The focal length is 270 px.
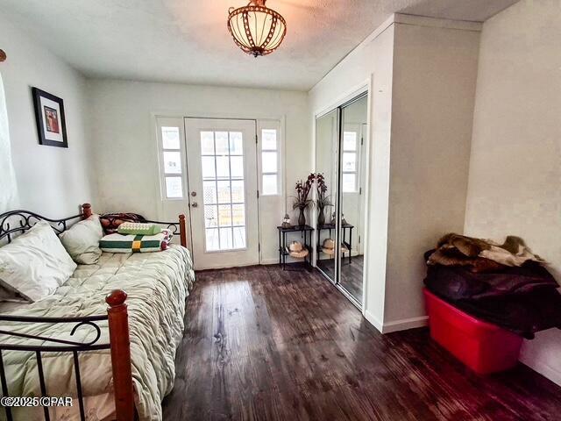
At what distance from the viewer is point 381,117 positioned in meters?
2.07

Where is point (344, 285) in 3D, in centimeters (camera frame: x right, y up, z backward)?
(72, -85, -301)

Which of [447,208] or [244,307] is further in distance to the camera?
[244,307]

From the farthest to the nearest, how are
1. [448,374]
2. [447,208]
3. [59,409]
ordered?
[447,208] → [448,374] → [59,409]

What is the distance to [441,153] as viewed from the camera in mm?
2086

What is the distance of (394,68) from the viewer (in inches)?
75.7

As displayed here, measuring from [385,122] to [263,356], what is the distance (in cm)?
196

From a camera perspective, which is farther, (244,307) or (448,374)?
(244,307)

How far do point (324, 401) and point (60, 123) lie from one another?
3.10 m

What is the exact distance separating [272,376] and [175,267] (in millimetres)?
1154

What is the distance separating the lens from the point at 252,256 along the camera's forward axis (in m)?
3.72

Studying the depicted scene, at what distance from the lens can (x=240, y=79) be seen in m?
3.06

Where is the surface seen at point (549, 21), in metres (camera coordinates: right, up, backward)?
(1.60, 1.13, -1.59)

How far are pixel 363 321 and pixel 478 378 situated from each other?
85 cm

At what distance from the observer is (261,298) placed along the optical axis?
9.15 feet

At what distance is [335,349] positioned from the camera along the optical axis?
1986 mm

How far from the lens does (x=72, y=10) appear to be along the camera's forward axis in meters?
1.77

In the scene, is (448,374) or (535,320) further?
(448,374)

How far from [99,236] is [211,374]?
169 cm

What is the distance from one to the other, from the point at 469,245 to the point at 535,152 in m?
0.70

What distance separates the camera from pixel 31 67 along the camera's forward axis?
2.10 metres

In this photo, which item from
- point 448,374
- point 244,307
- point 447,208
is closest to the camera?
point 448,374

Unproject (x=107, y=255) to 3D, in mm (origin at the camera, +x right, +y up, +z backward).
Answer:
(-1509, -393, -2320)
